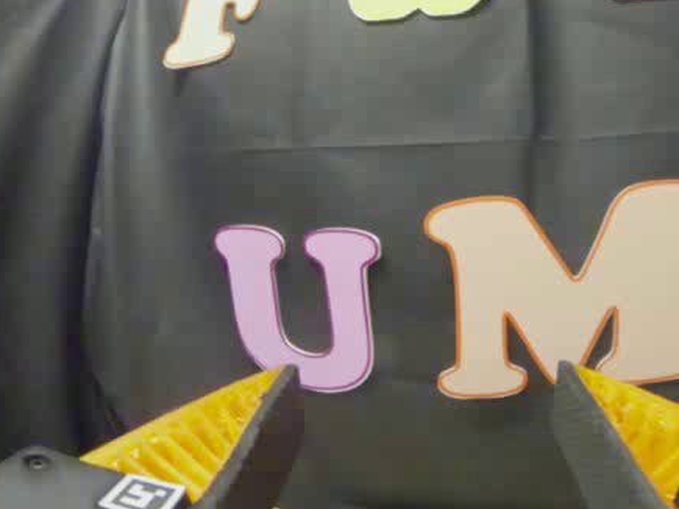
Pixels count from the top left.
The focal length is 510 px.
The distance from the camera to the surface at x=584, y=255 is 58.8 cm.
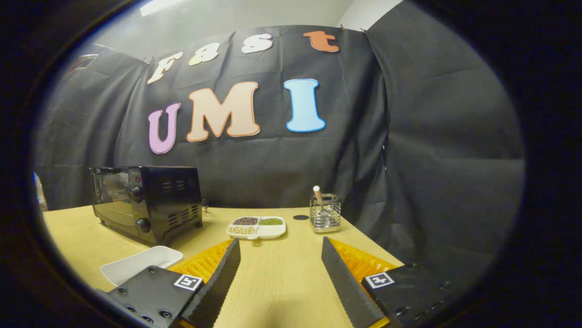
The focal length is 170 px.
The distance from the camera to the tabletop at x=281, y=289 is 17.4 cm.
